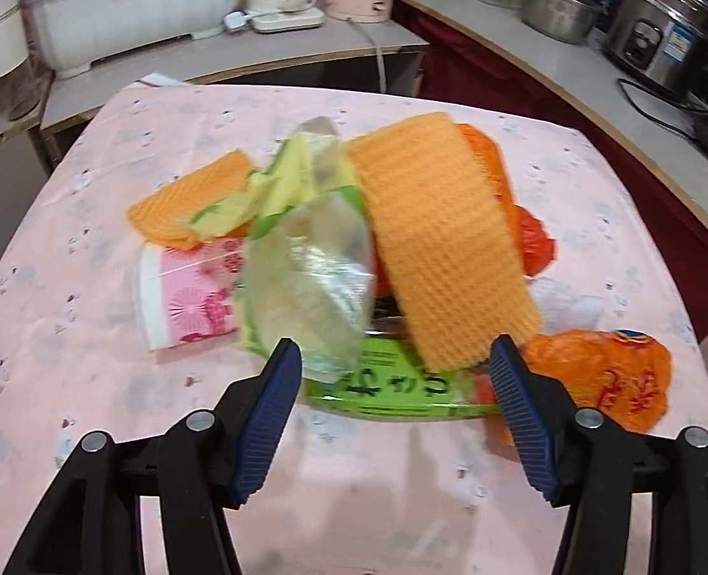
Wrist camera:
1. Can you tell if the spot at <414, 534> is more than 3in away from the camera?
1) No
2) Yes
2) Yes
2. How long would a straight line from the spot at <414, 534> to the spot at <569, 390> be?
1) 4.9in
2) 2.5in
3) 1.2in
1) 4.9in
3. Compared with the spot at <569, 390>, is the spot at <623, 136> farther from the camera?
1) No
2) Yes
2) Yes
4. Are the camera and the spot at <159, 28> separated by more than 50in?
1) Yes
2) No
2) No
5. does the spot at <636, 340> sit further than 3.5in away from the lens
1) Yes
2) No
1) Yes
